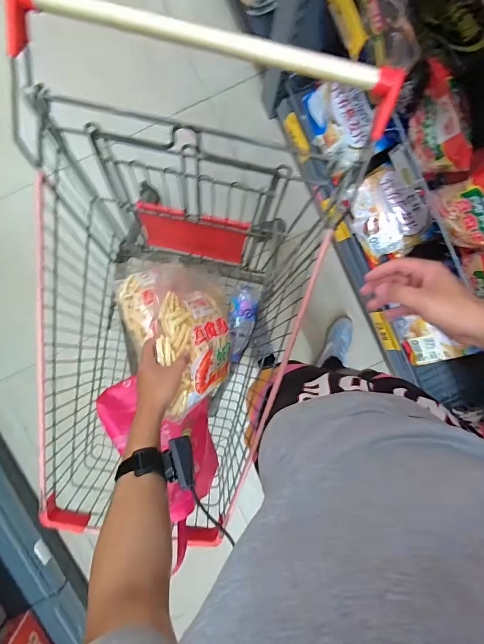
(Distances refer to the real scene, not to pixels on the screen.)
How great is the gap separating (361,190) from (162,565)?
3.697ft

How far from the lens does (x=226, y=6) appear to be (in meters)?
1.36

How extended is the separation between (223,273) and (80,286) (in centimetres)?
39.8

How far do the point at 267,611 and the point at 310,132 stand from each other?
1.25m

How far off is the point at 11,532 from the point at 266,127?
179.2 cm

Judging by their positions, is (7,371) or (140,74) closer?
(140,74)

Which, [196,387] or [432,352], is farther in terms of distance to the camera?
[432,352]

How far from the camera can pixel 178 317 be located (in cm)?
64.2

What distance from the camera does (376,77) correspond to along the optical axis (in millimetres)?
481

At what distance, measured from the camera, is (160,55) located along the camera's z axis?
1.24m

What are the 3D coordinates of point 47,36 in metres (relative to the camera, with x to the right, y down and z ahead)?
(-0.565, -0.833, 1.041)

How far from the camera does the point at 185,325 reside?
645 millimetres

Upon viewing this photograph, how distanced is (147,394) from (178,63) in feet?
4.12

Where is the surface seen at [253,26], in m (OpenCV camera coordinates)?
(0.039, -1.023, 1.235)

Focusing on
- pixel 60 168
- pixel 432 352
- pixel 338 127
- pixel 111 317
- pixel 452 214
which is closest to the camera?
pixel 60 168

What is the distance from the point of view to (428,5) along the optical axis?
0.76 meters

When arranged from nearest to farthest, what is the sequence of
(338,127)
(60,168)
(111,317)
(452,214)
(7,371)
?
(60,168)
(452,214)
(111,317)
(338,127)
(7,371)

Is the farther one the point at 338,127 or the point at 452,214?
the point at 338,127

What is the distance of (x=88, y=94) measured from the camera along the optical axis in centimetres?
120.7

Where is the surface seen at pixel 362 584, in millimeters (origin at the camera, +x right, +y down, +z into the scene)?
(71, 154, 210)

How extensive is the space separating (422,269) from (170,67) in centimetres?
128.8

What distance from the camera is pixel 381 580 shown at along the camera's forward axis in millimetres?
211

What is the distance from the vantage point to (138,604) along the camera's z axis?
0.36 metres
